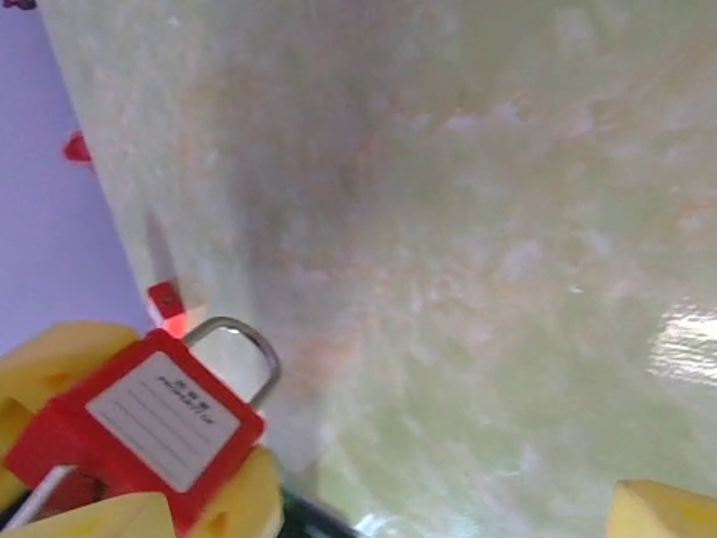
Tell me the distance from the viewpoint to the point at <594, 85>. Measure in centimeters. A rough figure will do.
The depth of the point at <594, 85> is 19 cm.

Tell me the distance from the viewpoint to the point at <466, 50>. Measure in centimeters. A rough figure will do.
The depth of the point at <466, 50> is 22 cm.

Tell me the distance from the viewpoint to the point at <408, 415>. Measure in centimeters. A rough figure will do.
The depth of the point at <408, 415> is 34 cm.

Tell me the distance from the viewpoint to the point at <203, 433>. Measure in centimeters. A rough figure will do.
The depth of the point at <203, 433> is 15 cm.

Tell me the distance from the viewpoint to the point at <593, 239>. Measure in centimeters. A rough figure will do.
The depth of the point at <593, 239> is 21 cm.

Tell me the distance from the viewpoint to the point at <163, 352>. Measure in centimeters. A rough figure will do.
The depth of the point at <163, 352> is 16 cm.

